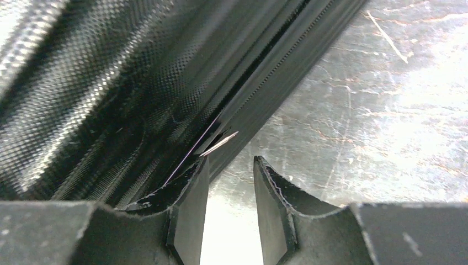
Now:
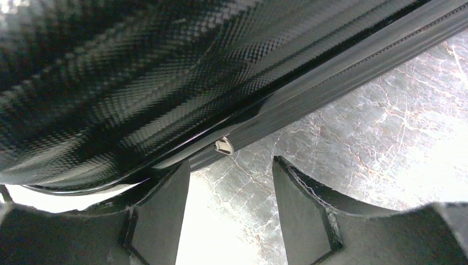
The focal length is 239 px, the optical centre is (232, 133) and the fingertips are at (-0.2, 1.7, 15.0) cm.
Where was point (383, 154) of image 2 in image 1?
[339, 122]
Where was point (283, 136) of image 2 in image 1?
[255, 134]
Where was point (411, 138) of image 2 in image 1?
[357, 100]
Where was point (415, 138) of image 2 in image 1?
[360, 99]
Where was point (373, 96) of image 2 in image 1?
[316, 76]
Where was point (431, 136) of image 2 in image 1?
[372, 92]
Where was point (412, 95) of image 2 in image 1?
[347, 64]
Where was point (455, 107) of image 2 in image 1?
[384, 62]
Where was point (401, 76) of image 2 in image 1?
[334, 51]
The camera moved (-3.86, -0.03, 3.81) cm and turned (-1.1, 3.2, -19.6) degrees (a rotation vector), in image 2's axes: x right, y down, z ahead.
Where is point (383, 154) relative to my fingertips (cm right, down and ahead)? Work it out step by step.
In image 1: (339, 122)
Lens distortion: small
Corrected for the turn = (339, 122) rotated by (1.1, -3.2, 19.6) degrees = (322, 151)
Parallax in x = 322 - 383 = -61 px
Pixels from centre = 322 - 232 = 90 px
Depth = (focal length * move right - pixels from centre * move ahead) / parallax = (239 * (-3.86) - 90 * 3.81) / (-61) = (-922.54 - 342.9) / (-61) = -1265.44 / (-61) = 20.7 cm
Right of the camera ~ 13.2 cm
Down from the camera ~ 1.9 cm
From the fingertips = (right, down, depth) - fingertips = (13.2, 1.9, 20.7) - (-0.2, 1.7, 15.0) = (13.4, 0.2, 5.7) cm
Would closing now pinch that exact spot? no
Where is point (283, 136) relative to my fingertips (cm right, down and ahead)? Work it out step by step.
In image 1: (255, 134)
Lens distortion: small
Corrected for the turn = (255, 134) rotated by (1.1, -3.2, 19.6) degrees = (241, 135)
Parallax in x = 241 - 283 = -42 px
Pixels from centre = 241 - 232 = 9 px
Depth = (focal length * move right - pixels from centre * move ahead) / parallax = (239 * (-3.86) - 9 * 3.81) / (-42) = (-922.54 - 34.29) / (-42) = -956.83 / (-42) = 22.8 cm
Right of the camera = (x - centre x) * depth / focal length = (283 - 232) * 22.8 / 239 = 4.9 cm
Down from the camera = (y - centre y) * depth / focal length = (136 - 133) * 22.8 / 239 = 0.3 cm
From the fingertips = (right, down, depth) - fingertips = (4.9, 0.3, 22.8) - (-0.2, 1.7, 15.0) = (5.1, -1.4, 7.8) cm
Would closing now pinch that exact spot? no
